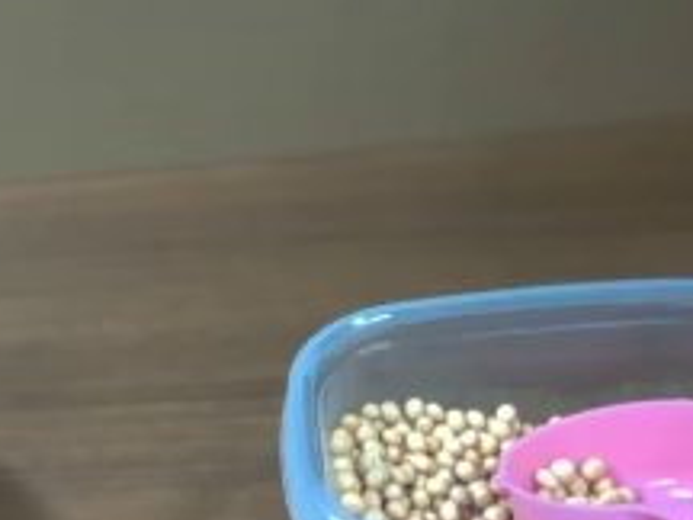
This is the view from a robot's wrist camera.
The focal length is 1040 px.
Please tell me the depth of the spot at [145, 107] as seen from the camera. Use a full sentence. Relative to the camera, the spot at [145, 107] sits at a depth of 60.6 cm.
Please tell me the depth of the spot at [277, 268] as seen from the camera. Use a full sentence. Relative to the camera, the spot at [277, 268] sits at a depth of 51.8 cm.
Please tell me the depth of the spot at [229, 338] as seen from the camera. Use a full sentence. Relative to the camera, the spot at [229, 338] sits at a depth of 46.6 cm.
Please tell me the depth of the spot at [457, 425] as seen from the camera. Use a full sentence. Relative to the camera, the spot at [457, 425] sits at a depth of 34.7 cm.
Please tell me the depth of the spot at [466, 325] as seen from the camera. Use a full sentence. Relative to the camera, the spot at [466, 325] sits at a depth of 34.7 cm.
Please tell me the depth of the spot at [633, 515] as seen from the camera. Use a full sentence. Relative to the camera, the spot at [633, 515] sits at a depth of 27.0 cm.
